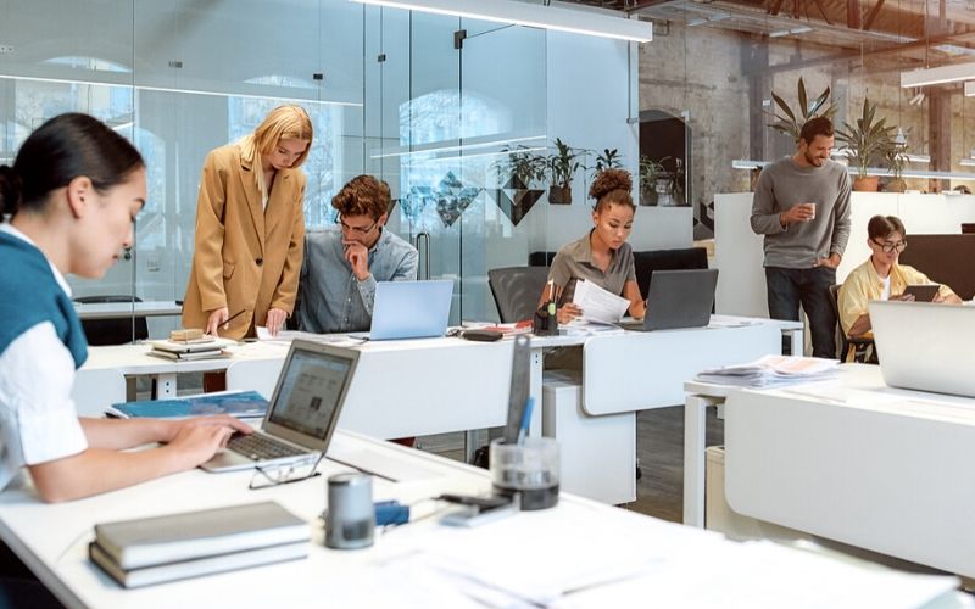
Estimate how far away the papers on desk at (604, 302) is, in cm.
415.6
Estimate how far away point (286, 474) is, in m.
1.757
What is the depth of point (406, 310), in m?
3.715
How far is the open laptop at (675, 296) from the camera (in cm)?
403.5
